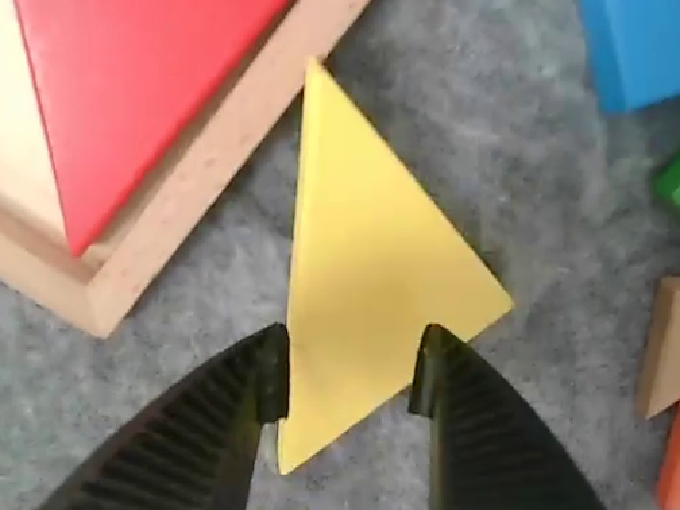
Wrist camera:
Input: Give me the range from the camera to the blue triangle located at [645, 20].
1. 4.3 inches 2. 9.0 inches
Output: 1
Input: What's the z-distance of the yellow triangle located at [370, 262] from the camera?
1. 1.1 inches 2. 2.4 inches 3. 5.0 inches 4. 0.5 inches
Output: 3
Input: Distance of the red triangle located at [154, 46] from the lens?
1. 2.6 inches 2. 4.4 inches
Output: 2
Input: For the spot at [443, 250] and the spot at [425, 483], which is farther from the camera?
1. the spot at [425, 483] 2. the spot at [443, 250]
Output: 1
